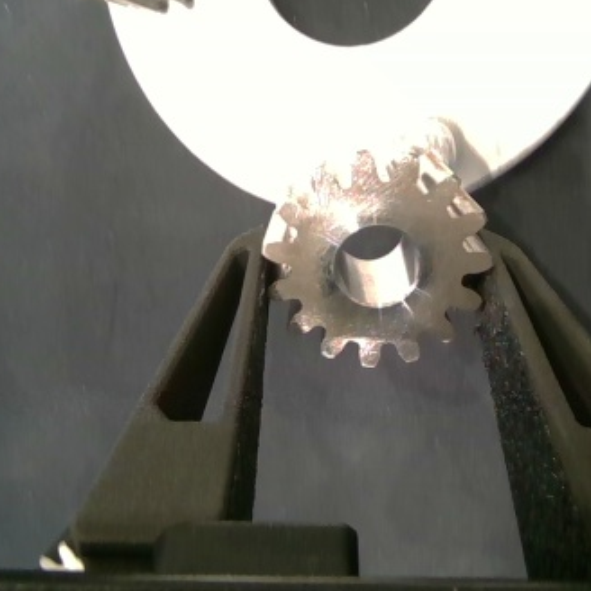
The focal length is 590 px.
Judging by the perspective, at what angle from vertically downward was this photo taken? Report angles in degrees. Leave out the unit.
21

